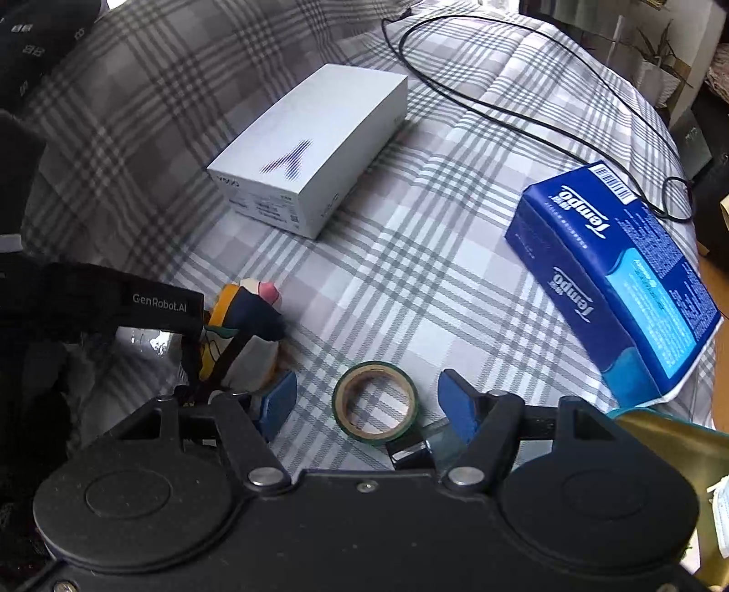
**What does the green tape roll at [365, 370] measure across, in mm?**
Approx. 49 mm

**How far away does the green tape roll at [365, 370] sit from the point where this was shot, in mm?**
Approx. 195 mm

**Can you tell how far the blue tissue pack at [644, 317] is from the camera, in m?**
Approx. 0.146 m

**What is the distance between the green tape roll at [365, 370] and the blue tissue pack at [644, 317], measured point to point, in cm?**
Approx. 16.8 cm

